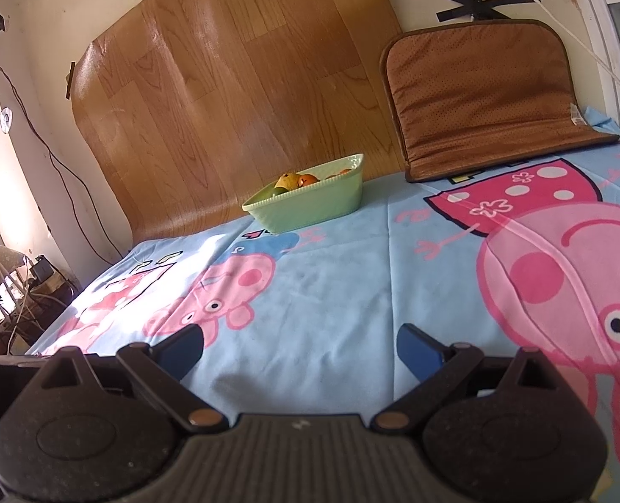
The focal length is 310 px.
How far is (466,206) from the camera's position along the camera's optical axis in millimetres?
295

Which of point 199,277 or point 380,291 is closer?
point 380,291

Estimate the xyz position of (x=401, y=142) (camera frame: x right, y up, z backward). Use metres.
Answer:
(0.163, 0.193, -0.524)

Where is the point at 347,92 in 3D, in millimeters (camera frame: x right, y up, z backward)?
(68, 280, -507)

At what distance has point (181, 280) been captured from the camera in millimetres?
413

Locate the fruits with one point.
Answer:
(296,180)

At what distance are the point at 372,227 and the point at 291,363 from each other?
186 mm

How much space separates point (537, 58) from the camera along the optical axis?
37.4 centimetres

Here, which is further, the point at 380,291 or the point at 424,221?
the point at 424,221

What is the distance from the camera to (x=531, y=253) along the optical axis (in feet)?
0.624

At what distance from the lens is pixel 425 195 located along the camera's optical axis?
0.364 metres

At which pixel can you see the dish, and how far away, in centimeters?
(306, 203), 39.8 centimeters

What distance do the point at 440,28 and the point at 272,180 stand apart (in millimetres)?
440

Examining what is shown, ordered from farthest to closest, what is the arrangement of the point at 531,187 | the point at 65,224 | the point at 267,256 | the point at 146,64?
1. the point at 65,224
2. the point at 146,64
3. the point at 267,256
4. the point at 531,187

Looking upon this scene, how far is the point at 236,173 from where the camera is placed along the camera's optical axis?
62.9 cm

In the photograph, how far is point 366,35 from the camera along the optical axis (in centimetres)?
43.6

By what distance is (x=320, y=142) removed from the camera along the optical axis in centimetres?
56.7

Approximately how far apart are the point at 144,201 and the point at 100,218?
19.6 centimetres

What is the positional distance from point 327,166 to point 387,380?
1.409ft
